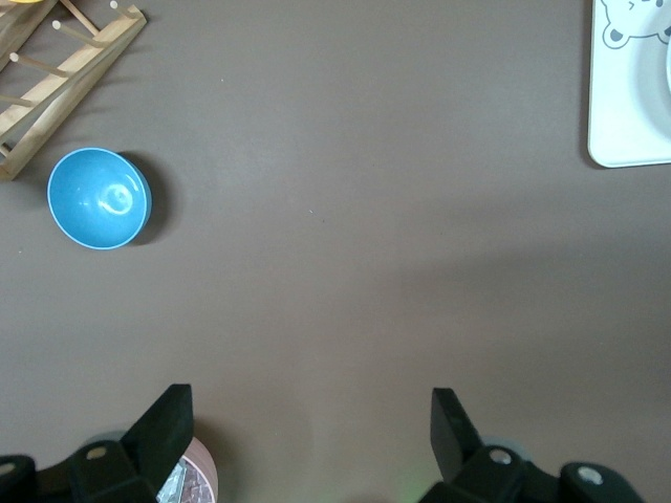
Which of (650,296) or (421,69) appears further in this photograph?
(650,296)

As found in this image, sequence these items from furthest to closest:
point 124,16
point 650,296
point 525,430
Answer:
point 525,430 > point 650,296 > point 124,16

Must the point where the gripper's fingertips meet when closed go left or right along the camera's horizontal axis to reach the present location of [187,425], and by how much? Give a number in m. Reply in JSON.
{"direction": "left", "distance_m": 0.045}

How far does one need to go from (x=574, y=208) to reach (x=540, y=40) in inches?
9.18

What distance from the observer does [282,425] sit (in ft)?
2.134

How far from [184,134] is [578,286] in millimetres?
614

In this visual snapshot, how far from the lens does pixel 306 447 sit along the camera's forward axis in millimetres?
657

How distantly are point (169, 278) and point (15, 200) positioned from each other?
0.251m

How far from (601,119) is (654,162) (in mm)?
98

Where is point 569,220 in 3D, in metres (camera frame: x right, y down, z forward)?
(0.332, -0.051, 0.581)

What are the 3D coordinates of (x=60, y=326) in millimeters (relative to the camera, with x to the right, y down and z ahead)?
(-435, 110, 628)

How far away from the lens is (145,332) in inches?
24.69

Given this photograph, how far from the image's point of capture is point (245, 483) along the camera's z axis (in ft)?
2.204

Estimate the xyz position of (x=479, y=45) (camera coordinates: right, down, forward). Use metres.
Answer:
(0.189, -0.283, 0.541)

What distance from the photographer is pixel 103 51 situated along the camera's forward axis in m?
0.527

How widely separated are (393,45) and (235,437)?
63.7cm

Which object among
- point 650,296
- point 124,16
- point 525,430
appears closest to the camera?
point 124,16

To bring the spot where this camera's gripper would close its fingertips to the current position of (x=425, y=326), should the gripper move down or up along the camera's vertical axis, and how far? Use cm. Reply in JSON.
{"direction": "down", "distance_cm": 4.4}

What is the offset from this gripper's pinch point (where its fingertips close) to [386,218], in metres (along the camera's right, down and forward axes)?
(0.079, -0.116, 0.422)

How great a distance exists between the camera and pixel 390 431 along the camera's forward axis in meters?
0.648

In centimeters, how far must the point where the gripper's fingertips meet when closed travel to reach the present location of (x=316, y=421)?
52.5

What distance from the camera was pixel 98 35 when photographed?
1.726 feet

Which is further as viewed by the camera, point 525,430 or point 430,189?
point 525,430

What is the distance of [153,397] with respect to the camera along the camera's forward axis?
647 millimetres

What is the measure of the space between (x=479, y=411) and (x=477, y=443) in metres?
0.587

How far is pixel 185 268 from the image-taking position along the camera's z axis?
60.7 cm
